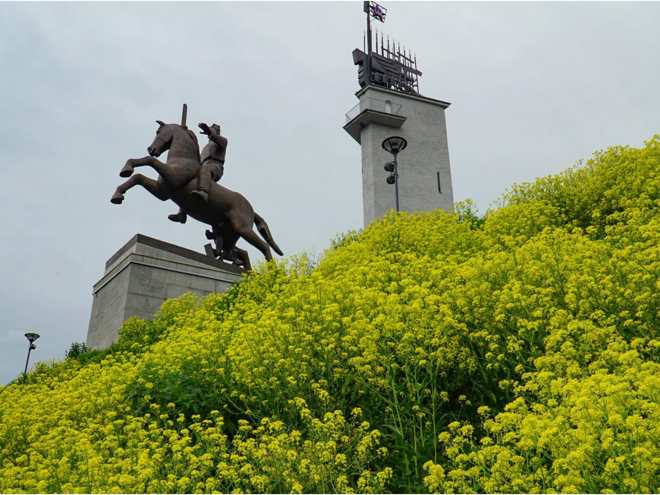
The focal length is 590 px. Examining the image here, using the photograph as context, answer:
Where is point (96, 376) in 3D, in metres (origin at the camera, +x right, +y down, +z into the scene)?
(-3.28, 1.81, 8.17)

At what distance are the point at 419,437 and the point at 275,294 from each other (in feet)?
17.7

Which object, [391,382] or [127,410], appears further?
[127,410]

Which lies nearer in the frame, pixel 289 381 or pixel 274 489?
pixel 274 489

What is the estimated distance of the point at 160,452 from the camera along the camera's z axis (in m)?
4.99

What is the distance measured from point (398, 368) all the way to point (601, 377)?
200 cm

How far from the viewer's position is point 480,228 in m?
13.0

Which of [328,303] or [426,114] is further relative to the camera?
[426,114]

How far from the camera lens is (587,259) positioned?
6268 mm

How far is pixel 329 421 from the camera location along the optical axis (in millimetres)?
4733

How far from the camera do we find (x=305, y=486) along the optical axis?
435cm

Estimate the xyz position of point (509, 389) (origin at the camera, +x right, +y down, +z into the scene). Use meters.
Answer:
(1.60, 1.27, 5.33)

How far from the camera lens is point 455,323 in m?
5.49

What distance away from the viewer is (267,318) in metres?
6.92

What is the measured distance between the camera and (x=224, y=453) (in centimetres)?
478

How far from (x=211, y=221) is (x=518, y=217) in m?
8.17

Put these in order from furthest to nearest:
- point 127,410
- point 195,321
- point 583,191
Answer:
point 583,191 → point 195,321 → point 127,410

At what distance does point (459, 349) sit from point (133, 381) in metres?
3.94

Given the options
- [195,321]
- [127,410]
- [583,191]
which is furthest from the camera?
[583,191]

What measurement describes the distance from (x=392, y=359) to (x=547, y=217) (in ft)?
25.5

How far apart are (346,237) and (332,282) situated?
10.6 meters

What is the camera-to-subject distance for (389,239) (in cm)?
1155

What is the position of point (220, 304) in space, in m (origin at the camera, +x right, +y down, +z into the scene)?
(-2.32, 1.20, 12.44)
